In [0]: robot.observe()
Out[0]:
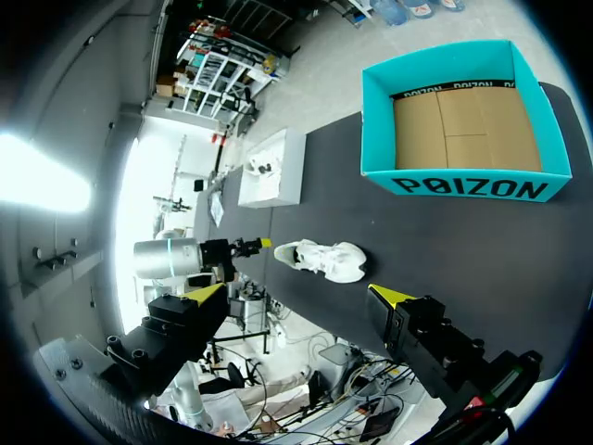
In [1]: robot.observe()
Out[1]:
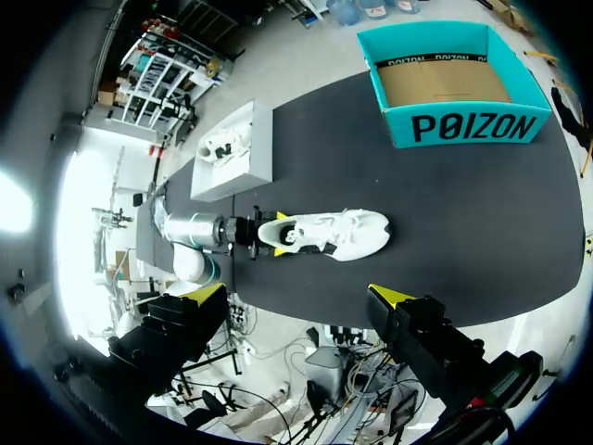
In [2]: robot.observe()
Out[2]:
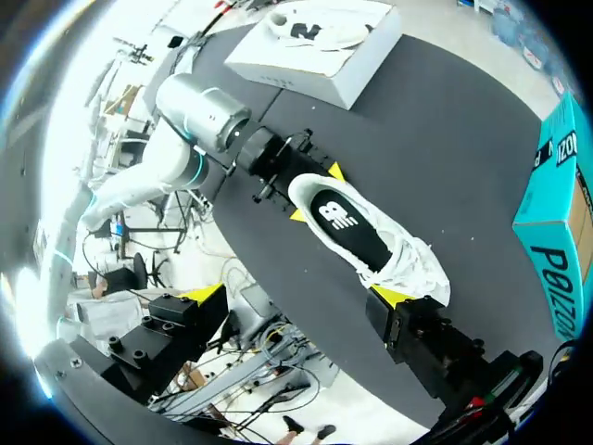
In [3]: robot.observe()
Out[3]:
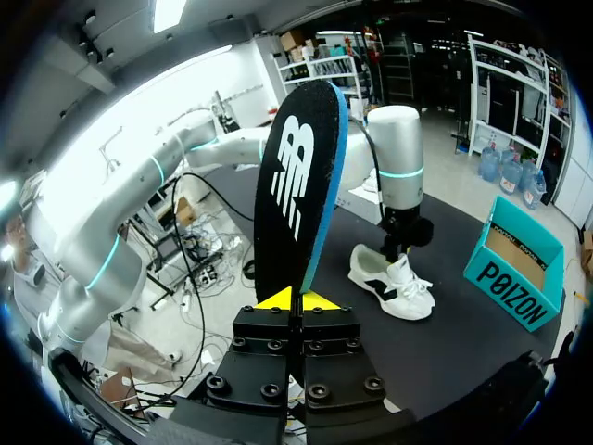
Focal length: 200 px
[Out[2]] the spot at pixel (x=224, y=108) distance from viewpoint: 0.25 m
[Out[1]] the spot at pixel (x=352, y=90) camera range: 0.47 m
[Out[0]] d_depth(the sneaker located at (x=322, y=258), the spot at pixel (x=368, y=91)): 0.12 m
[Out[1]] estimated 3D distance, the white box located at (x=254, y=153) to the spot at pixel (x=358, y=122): 0.31 m
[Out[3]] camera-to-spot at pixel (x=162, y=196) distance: 3.71 m
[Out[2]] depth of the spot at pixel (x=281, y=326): 1.04 m
